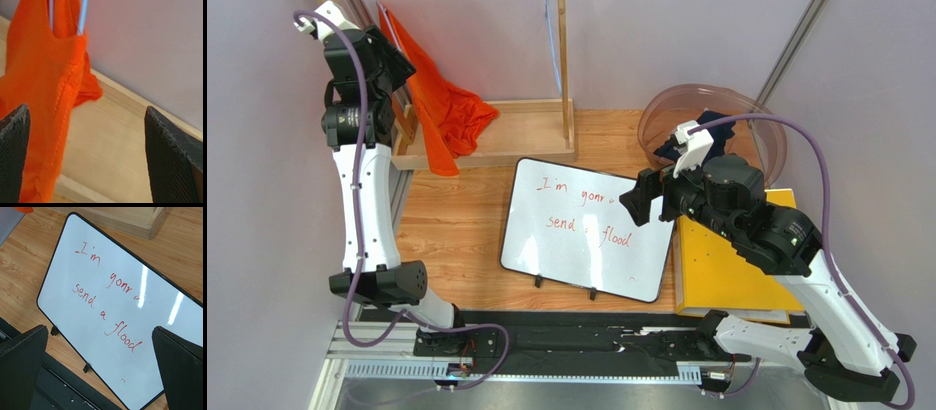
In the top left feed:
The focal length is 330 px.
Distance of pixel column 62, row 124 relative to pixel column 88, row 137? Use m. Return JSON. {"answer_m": 0.448}
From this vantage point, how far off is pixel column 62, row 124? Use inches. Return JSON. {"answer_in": 8.9}
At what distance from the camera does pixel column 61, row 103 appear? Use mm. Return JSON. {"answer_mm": 227}
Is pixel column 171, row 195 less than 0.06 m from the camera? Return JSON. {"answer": false}
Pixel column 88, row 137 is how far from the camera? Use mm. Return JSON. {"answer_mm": 670}
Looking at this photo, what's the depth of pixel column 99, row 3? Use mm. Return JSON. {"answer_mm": 556}
